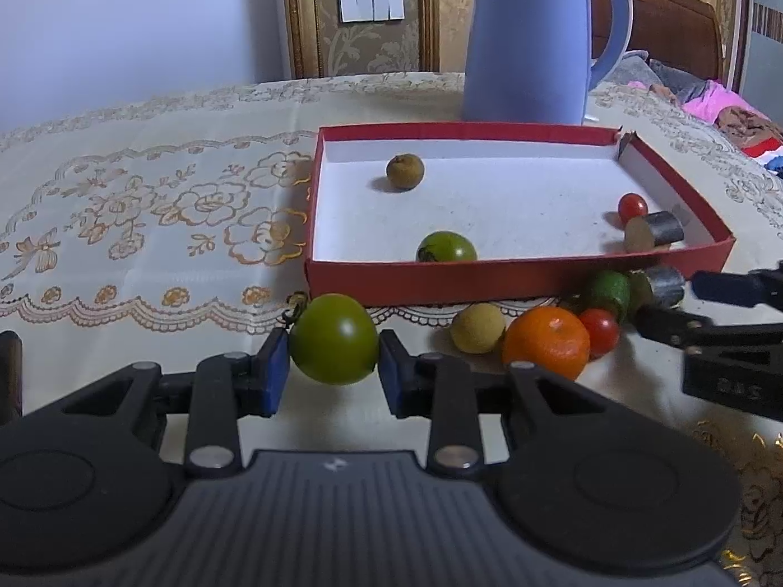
Prompt: If the blue kettle at column 531, row 69 were knocked directly away from the green tomato at column 334, row 345, would it slide toward the left or right edge of the picture?
Response: Right

Prompt: Is the claim 'the blue kettle at column 531, row 69 is nearer the camera than the red cherry tomato at column 602, row 327' true?
Response: No

Prompt: If this photo were printed on thin paper and viewed through the back against a light, would the blue kettle at column 531, row 69 appear to the left or right of the green tomato at column 334, row 345?
Response: Left

Prompt: Suppose you list the objects from nearest to farthest relative to the camera. Is the green tomato at column 334, row 345 listed earlier than the blue kettle at column 531, row 69?
Response: Yes

Prompt: Trimming the image upward from its lower edge, which of the red cherry tomato at column 602, row 327 or the blue kettle at column 531, row 69 is the last to be trimmed off?
Response: The blue kettle

